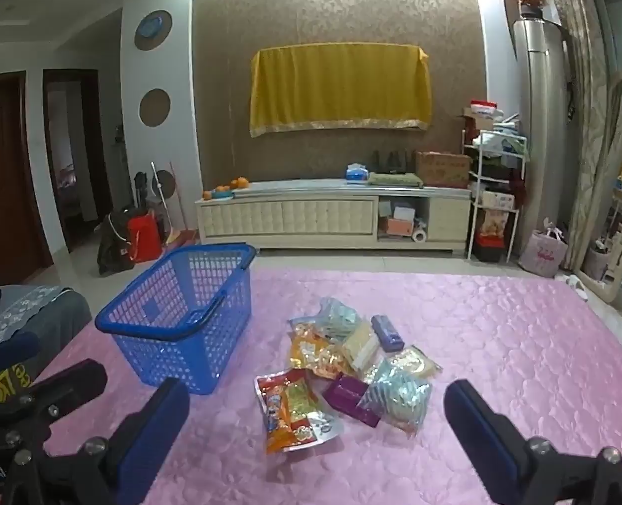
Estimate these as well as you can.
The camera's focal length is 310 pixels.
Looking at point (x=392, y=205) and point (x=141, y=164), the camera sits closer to point (x=392, y=205).
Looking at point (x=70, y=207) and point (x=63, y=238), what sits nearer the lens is point (x=63, y=238).
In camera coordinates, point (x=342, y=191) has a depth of 5.6 ft.
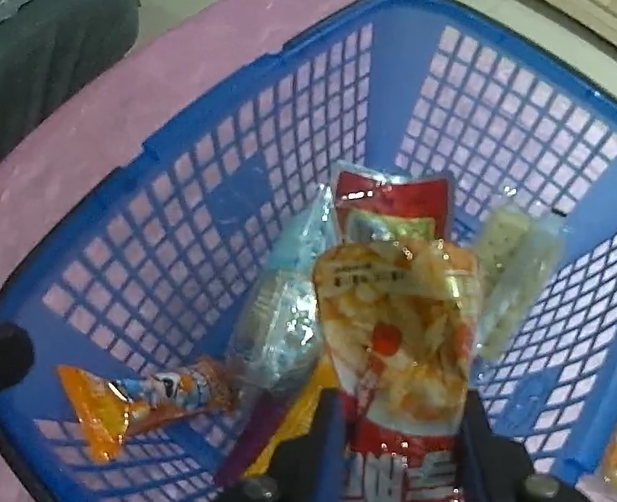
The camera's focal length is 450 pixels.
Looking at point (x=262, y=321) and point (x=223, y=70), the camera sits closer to point (x=262, y=321).
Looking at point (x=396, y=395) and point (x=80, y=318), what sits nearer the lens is point (x=396, y=395).
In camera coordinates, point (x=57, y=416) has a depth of 0.4 ft.
